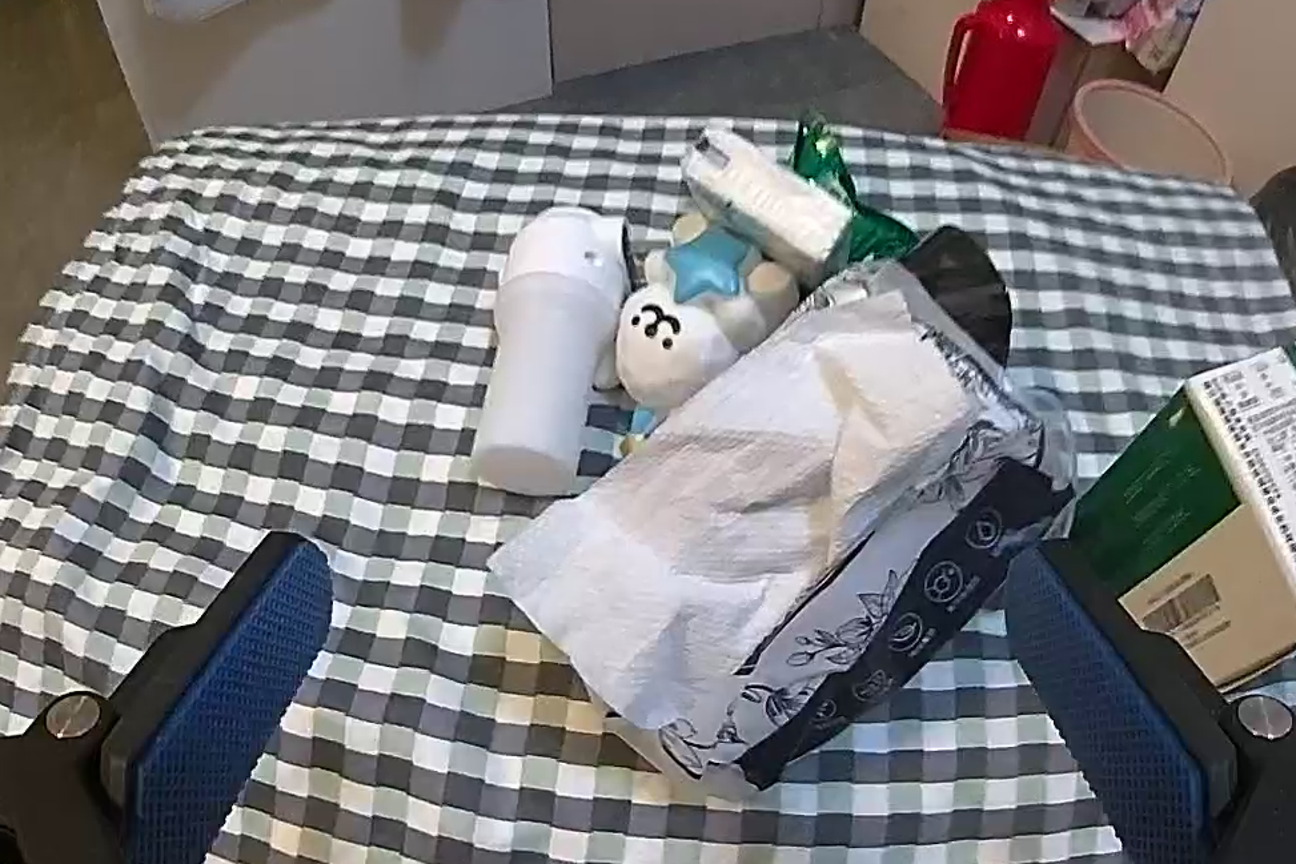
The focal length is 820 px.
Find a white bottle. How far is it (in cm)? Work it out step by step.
Position in the image: (561, 277)
Opposite edges: (497, 338), (600, 363)
Size in the image = √((600 - 497)² + (363 - 338)²) = 106 px
Actual size ≈ 3.4 cm
Distance from the camera = focal length × actual size / size in the image = 820 × 3.4 / 106 = 26.3 cm
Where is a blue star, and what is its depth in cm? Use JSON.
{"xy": [709, 265], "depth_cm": 25.7}
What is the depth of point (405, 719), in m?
0.198
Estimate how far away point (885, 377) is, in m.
0.158
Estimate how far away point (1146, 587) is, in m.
0.196
